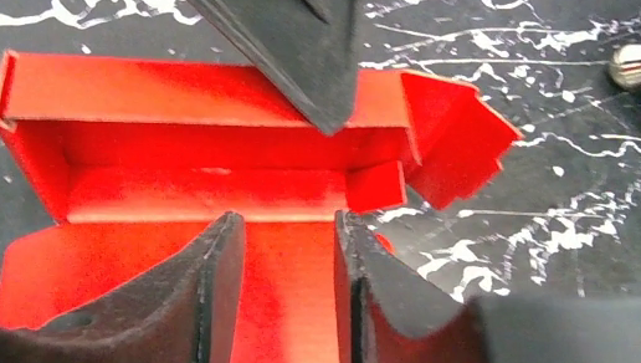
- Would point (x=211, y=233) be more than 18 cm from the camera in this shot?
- No.
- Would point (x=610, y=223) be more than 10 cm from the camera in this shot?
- Yes.
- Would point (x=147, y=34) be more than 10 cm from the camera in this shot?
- Yes.
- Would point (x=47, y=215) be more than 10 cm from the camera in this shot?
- Yes.
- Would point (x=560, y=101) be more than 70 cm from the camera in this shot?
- No.
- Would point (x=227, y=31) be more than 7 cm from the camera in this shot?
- Yes.
